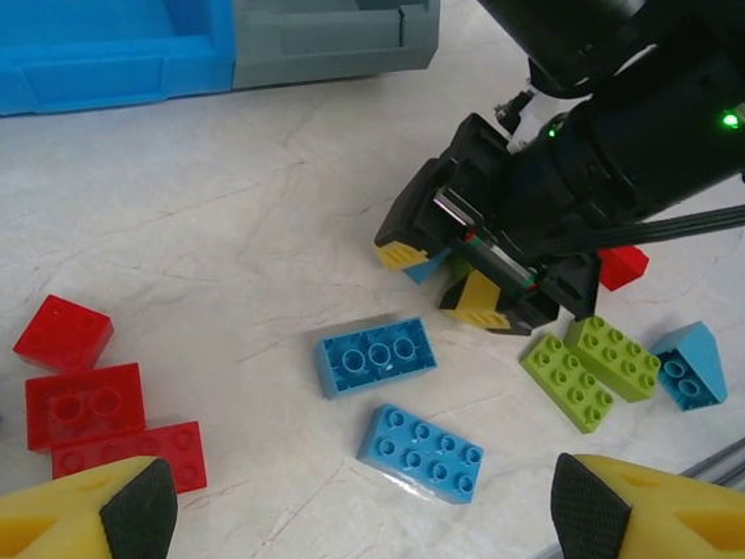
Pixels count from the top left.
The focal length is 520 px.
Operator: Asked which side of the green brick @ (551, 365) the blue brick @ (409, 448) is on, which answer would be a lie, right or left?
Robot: Right
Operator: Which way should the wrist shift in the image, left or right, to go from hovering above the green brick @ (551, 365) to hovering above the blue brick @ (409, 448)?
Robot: Left
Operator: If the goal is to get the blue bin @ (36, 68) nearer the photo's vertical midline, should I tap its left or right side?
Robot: Left
